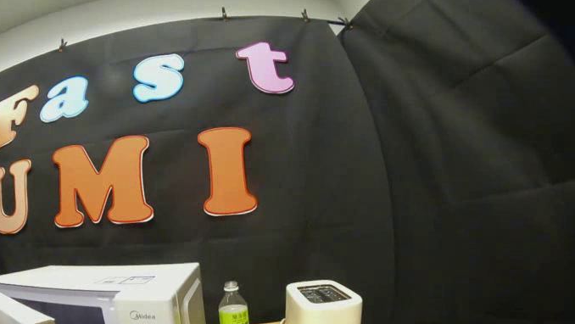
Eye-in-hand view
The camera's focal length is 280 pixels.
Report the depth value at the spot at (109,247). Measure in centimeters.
64 centimeters.
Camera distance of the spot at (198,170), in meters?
0.77 meters.
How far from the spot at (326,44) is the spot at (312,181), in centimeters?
69 centimeters.
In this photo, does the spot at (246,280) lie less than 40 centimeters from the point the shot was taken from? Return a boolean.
False
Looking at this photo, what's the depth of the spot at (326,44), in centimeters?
105 centimeters.
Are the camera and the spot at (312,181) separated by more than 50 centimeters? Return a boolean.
True
